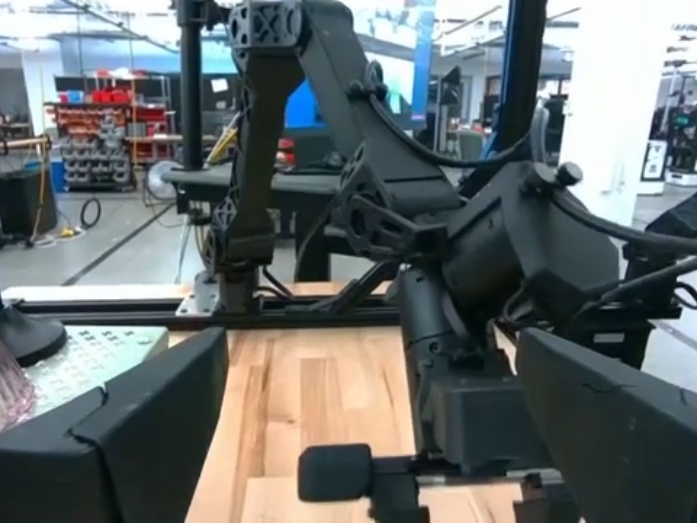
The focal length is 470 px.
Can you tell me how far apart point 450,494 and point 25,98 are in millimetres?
5591

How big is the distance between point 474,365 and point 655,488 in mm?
212

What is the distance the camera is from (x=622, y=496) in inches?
2.97

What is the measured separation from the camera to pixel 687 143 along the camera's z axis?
4.651m

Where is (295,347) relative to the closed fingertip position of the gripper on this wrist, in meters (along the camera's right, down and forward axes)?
(-0.074, 0.089, 0.485)

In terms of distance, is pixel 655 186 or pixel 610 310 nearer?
pixel 610 310

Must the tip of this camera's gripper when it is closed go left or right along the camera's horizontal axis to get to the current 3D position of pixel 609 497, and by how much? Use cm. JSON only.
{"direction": "right", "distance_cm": 3.7}

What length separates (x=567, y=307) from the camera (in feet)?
0.803

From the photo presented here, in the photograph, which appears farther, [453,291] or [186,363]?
[453,291]

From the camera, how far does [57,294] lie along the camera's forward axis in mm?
720

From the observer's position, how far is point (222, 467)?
388 mm

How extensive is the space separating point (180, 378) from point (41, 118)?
5.684 meters

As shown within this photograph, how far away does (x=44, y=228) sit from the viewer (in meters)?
4.042

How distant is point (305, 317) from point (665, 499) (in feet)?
1.968

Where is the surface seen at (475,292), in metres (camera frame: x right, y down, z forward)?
(0.073, 0.018, 0.276)

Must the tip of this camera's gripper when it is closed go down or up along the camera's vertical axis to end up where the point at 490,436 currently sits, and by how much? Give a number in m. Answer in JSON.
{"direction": "down", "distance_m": 0.062}

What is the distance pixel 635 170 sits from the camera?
3.457 m

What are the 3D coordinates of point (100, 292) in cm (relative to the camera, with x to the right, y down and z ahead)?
(-39.4, 5.0, 73.0)

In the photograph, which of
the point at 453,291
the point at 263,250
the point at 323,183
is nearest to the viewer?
the point at 453,291

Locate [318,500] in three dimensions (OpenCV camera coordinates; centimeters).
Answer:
(-1.6, 12.9, 25.1)

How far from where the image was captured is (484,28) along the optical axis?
4110mm

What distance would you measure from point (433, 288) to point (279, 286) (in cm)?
43.9

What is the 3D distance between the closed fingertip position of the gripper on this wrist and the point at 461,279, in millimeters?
182

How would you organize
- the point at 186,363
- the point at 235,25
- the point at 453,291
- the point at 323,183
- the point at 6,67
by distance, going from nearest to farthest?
1. the point at 186,363
2. the point at 453,291
3. the point at 235,25
4. the point at 323,183
5. the point at 6,67

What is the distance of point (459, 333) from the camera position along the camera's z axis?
28.5cm

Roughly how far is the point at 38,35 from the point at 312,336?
5.348 m

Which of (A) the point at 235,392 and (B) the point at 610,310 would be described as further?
(B) the point at 610,310
